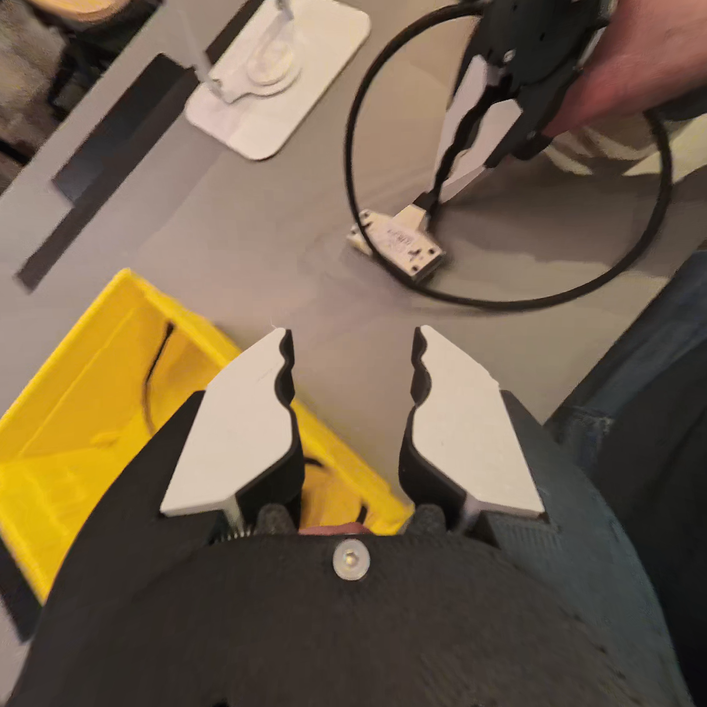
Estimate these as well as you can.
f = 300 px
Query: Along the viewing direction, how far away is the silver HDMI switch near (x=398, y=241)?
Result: 0.286 m
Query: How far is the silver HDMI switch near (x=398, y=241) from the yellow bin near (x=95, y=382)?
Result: 0.318 m
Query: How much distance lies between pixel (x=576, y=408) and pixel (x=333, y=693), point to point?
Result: 0.322 m
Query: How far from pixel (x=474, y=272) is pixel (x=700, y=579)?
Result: 0.253 m
